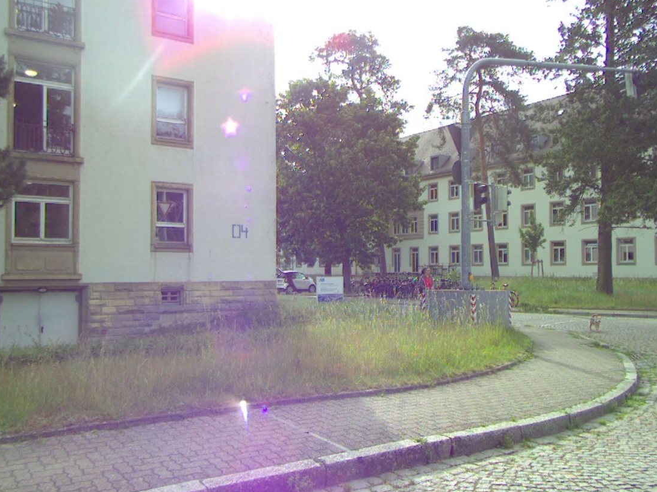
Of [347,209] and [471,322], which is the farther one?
[347,209]

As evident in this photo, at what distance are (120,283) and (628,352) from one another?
1381cm

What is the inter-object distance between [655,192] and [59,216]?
70.6 ft

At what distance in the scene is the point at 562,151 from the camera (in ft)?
87.0

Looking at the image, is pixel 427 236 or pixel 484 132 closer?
pixel 484 132

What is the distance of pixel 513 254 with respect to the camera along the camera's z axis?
61152mm

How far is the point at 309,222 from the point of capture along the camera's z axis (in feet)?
113

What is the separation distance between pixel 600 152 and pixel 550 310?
779 cm

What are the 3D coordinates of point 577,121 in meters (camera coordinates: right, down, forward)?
(10.24, -4.99, 26.43)

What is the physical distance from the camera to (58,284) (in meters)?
17.5

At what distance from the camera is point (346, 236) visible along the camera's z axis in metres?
36.1

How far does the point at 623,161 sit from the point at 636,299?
30.2ft

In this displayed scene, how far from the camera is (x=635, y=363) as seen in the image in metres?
10.9

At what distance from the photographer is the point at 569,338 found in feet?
44.2

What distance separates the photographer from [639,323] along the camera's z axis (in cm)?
1711

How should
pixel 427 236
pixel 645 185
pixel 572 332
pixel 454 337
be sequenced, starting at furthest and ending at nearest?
pixel 427 236 > pixel 645 185 > pixel 572 332 > pixel 454 337

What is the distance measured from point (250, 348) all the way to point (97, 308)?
36.1 feet

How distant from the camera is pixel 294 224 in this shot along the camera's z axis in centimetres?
3536

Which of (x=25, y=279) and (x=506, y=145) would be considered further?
(x=506, y=145)

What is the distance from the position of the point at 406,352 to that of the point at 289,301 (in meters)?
12.1

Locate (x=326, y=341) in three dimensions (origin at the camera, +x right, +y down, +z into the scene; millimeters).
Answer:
(-51, 1257, 8121)

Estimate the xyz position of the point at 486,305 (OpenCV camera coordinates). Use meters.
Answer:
(3.49, 1.28, 13.94)

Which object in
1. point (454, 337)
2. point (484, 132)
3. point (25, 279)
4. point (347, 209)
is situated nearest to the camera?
point (454, 337)
